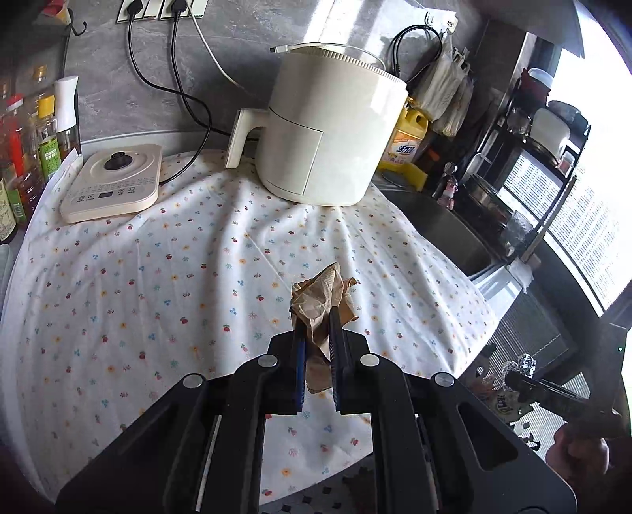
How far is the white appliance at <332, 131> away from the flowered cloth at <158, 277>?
approx. 11.6 in
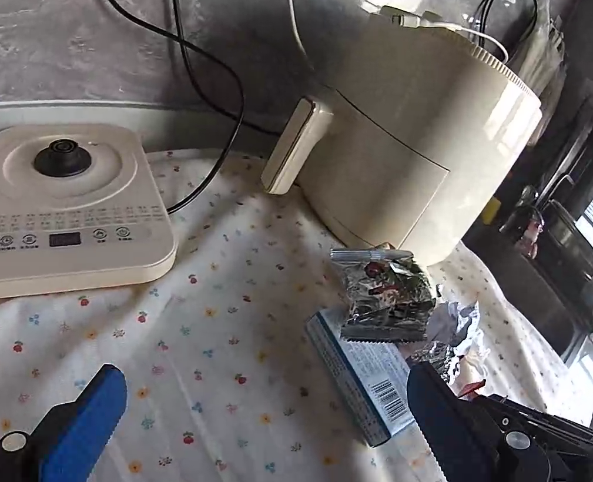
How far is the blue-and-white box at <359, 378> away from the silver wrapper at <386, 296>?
approx. 2.6 in
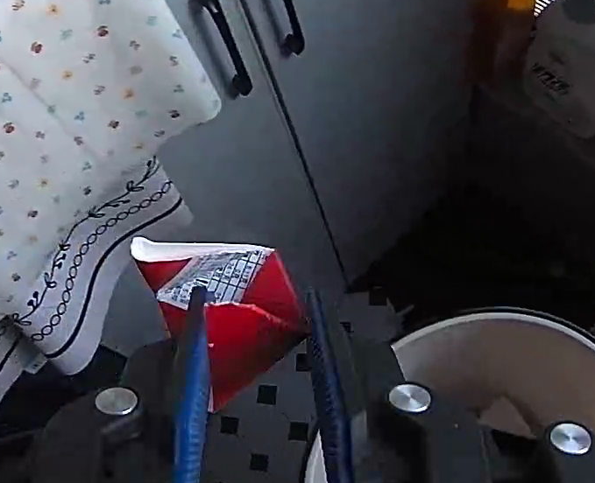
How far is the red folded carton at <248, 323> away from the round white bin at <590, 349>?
approx. 11.7 in
